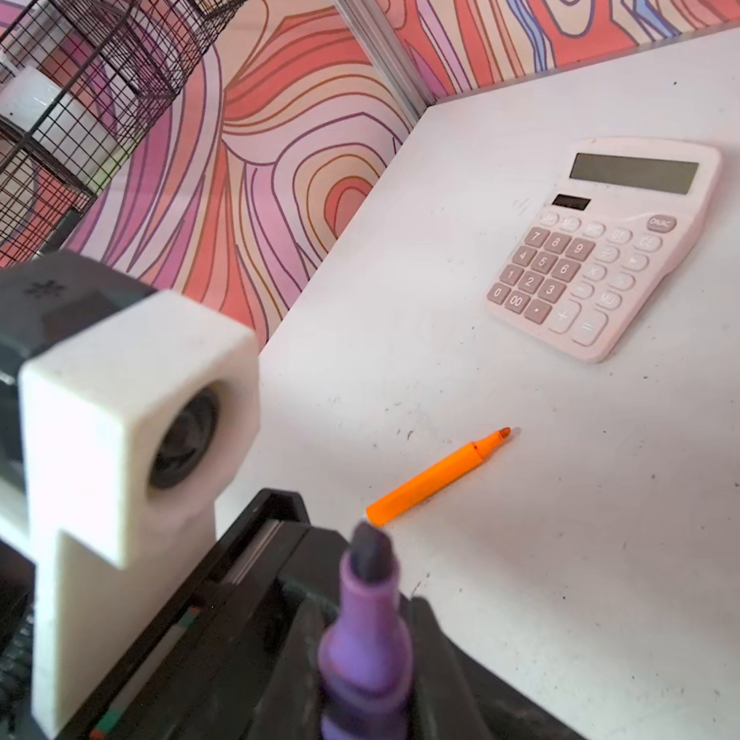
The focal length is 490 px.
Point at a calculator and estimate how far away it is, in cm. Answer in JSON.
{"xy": [606, 245], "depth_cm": 33.8}
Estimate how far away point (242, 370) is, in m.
0.093
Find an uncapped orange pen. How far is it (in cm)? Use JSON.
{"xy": [435, 478], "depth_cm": 34.2}
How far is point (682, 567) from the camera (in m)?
0.235
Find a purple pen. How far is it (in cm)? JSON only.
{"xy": [362, 622], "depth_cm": 6.5}
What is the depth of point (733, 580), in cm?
22.0
